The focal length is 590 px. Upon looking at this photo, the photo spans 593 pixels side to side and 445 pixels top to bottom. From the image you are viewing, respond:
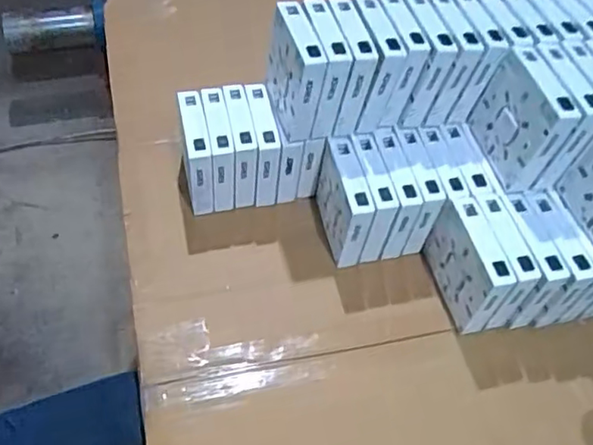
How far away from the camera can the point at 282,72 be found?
0.528 m

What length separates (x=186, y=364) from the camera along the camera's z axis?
1.599 ft

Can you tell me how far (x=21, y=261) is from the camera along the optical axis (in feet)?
4.514

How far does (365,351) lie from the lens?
515 millimetres

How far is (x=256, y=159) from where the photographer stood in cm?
53.8

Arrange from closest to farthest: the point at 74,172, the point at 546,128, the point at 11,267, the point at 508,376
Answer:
the point at 546,128
the point at 508,376
the point at 11,267
the point at 74,172

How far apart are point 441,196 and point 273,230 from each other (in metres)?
0.160

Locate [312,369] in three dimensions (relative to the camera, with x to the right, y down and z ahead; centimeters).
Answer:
(1.3, 12.4, 50.1)

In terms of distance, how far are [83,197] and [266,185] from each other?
41.77 inches

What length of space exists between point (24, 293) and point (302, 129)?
1054 millimetres

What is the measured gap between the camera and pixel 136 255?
0.546 m

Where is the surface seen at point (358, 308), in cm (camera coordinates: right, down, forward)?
(5.5, 7.7, 54.0)

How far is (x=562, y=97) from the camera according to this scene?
1.500 feet

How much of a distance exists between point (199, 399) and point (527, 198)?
0.322 metres

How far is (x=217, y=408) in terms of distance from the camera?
18.66 inches

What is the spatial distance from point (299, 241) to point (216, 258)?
0.082 m

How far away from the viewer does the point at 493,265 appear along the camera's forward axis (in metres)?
0.477

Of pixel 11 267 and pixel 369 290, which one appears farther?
pixel 11 267

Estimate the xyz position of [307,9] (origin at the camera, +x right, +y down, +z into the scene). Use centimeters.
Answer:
(0.9, -18.3, 50.6)

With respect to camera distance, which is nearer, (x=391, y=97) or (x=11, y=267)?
(x=391, y=97)

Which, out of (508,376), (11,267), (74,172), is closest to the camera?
(508,376)

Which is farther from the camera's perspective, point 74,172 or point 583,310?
point 74,172

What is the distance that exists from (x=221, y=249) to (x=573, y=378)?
0.324 meters
